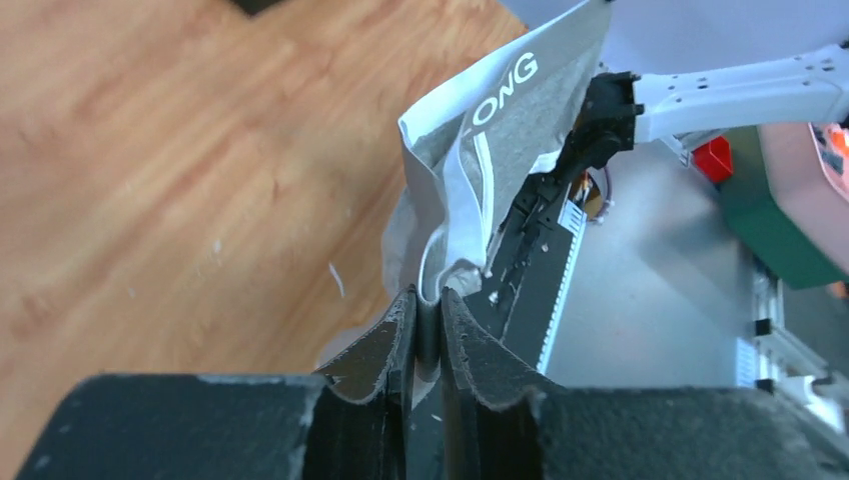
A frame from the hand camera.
How far do I shift left or right to line up with the fabric seen at x=485, y=129? Use mm. Return JSON. Positive means right.

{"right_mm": 27}

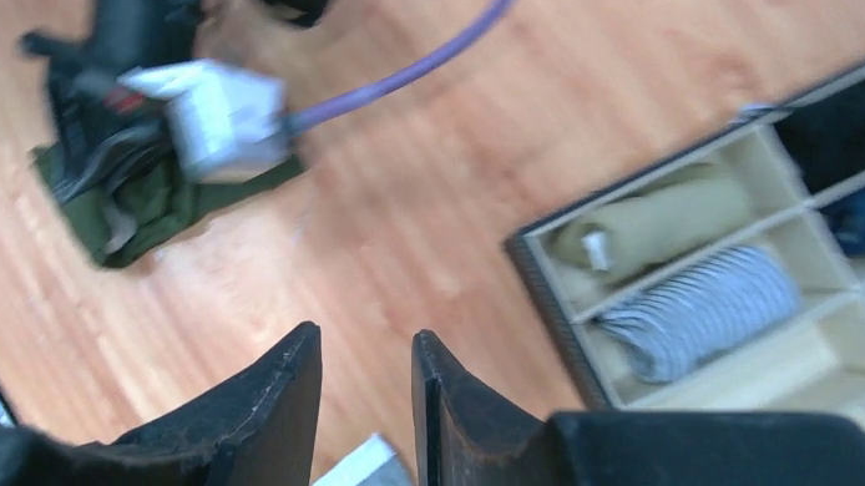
How far do I shift left or right to line up with the green underwear? Use mm. Return JSON. Use signs: + is right.

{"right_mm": -146}

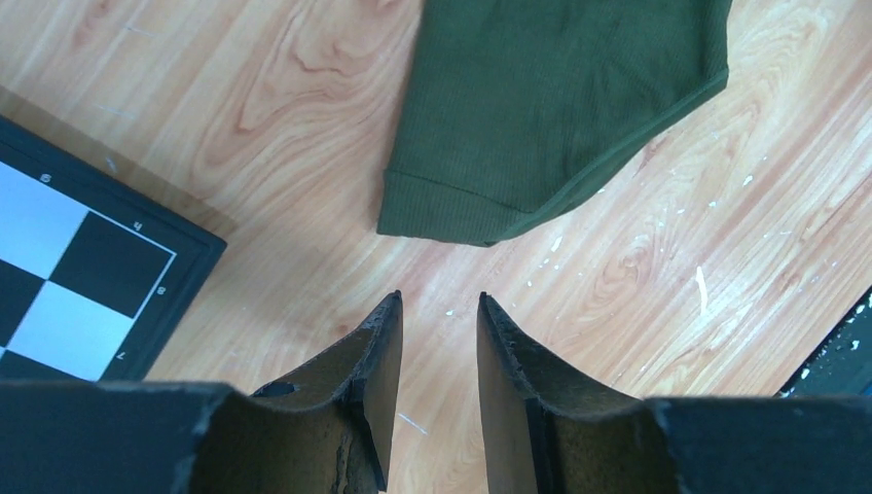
How far do I shift left or right to line up with the dark green ribbed-knit underwear? Use mm. Return JSON. Use signs: + is right.

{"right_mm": 55}

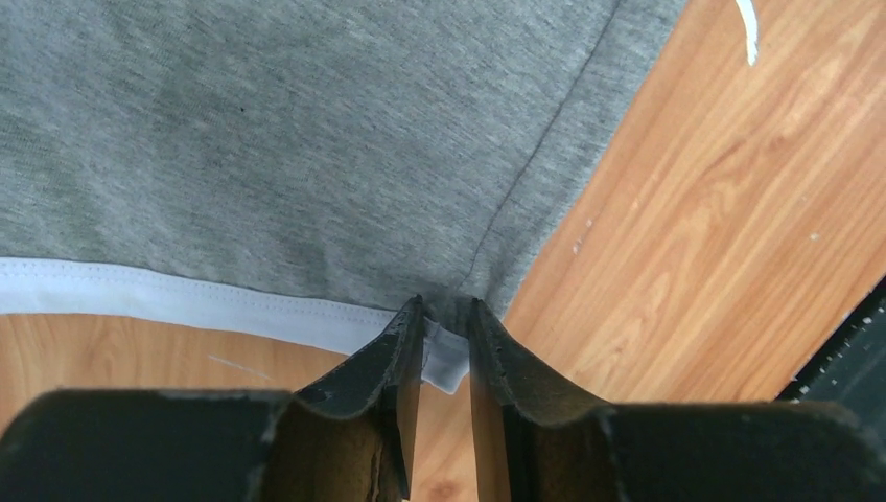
How far do I shift left or right to line up with the fabric seen at x=330, y=151? Use mm. Return JSON. Use signs: + is right.

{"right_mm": -33}

